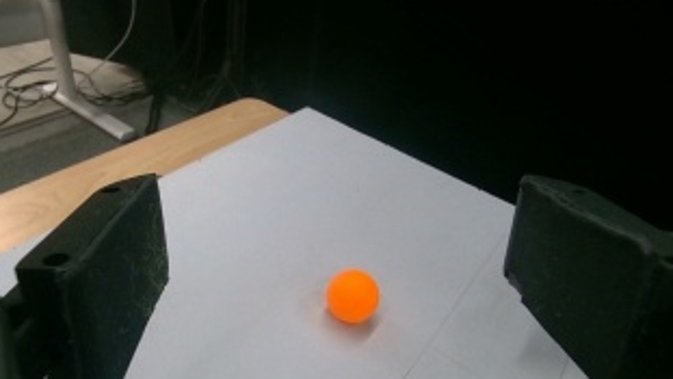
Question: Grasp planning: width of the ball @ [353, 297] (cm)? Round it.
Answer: Roughly 4 cm

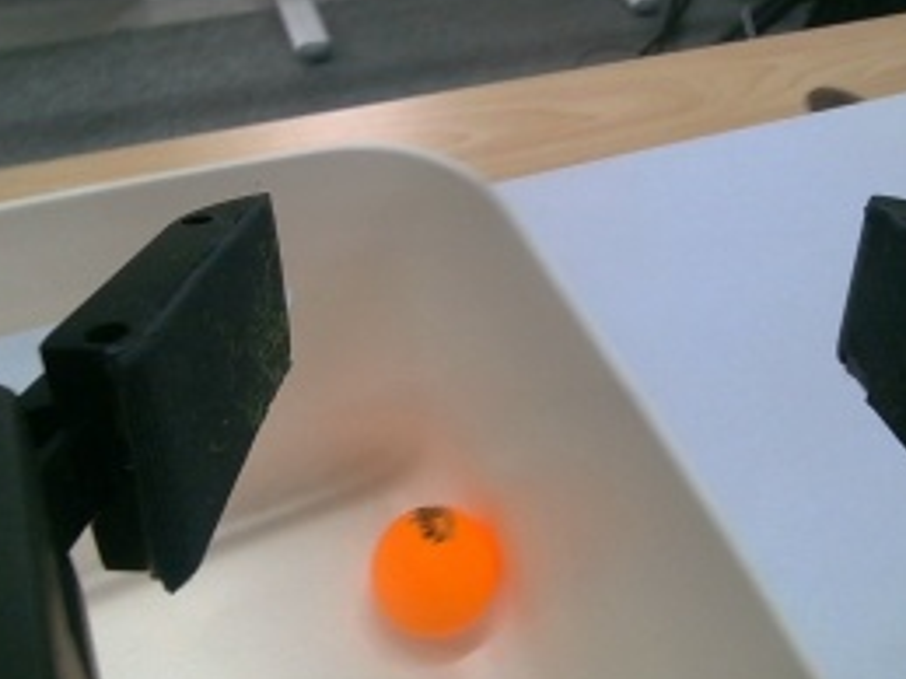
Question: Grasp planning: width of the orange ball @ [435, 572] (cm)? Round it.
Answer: Roughly 4 cm

